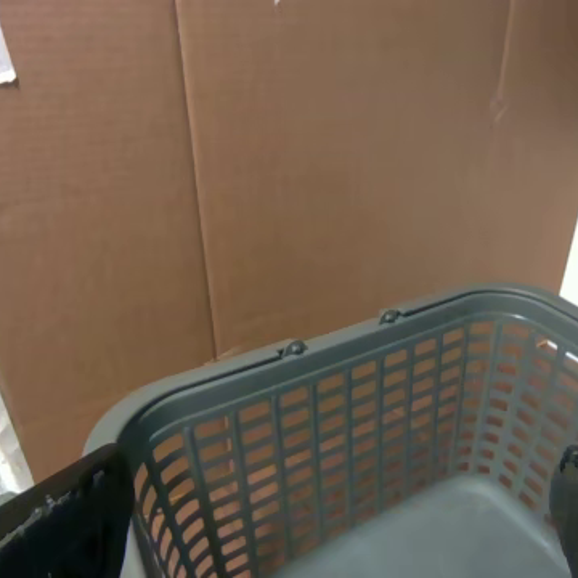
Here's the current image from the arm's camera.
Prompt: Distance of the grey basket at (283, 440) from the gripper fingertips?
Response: 35.0cm

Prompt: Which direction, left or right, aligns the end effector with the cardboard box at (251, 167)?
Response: left

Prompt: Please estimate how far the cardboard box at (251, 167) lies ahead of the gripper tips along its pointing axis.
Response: 40.7cm

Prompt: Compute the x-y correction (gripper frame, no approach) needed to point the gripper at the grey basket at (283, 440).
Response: 4.6cm to the left, then 22.9cm down

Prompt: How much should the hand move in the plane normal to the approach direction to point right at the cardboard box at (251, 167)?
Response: 8.1cm to the left, then 3.8cm down

